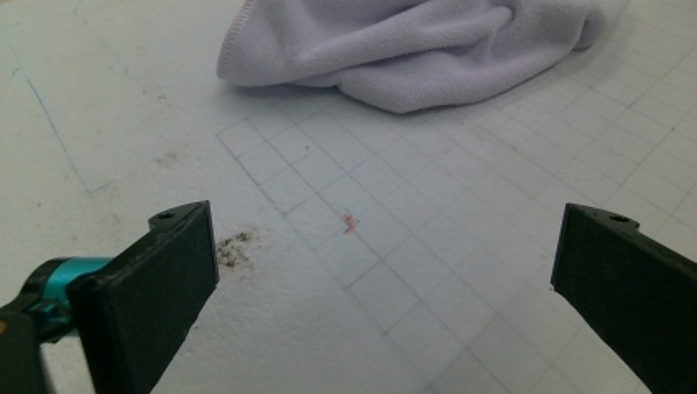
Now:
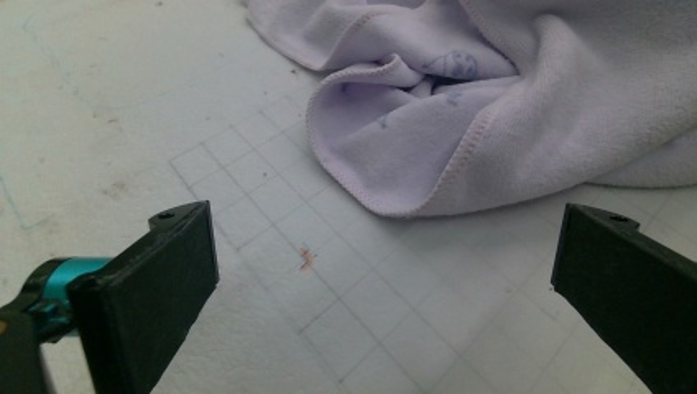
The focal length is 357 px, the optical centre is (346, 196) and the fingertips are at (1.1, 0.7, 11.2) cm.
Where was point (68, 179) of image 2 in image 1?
[124, 150]
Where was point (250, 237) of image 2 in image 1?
[296, 203]
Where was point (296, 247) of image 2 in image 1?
[339, 213]
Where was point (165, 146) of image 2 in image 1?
[211, 121]
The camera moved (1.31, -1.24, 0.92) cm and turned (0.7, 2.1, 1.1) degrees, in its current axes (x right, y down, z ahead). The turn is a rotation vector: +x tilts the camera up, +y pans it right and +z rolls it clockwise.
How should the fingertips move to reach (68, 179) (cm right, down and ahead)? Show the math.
Same point in image 1: (124, 150)
Lens distortion: small
Corrected for the turn = (124, 150) rotated by (-0.7, -2.1, -1.1) degrees = (105, 158)
Shift in x = 105 - 68 = 37 px
Pixels from centre = 105 - 346 = -241 px
Depth = (focal length * move right - pixels from centre * move ahead) / shift = (357 * 1.31 - (-241) * 0.92) / 37 = (467.67 - (-221.72)) / 37 = 689.39 / 37 = 18.6 cm
Right of the camera ~ -14.7 cm
Down from the camera ~ -0.9 cm
From the fingertips = (right, down, depth) - fingertips = (-14.7, -0.9, 18.6) - (1.1, 0.7, 11.2) = (-15.8, -1.6, 7.4) cm
Between the fingers? no
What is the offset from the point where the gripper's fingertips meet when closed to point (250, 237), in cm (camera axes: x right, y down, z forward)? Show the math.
Same point in image 1: (296, 203)
Lens distortion: small
Corrected for the turn = (296, 203) rotated by (-0.7, -2.1, -1.1) degrees = (283, 209)
Shift in x = 283 - 250 = 33 px
Pixels from centre = 283 - 346 = -63 px
Depth = (focal length * move right - pixels from centre * move ahead) / shift = (357 * 1.31 - (-63) * 0.92) / 33 = (467.67 - (-57.96)) / 33 = 525.63 / 33 = 15.9 cm
Right of the camera = (x - centre x) * depth / focal length = (250 - 346) * 15.9 / 357 = -4.3 cm
Down from the camera = (y - centre y) * depth / focal length = (237 - 196) * 15.9 / 357 = 1.8 cm
From the fingertips = (right, down, depth) - fingertips = (-4.3, 1.8, 15.9) - (1.1, 0.7, 11.2) = (-5.4, 1.1, 4.7) cm
Between the fingers? no
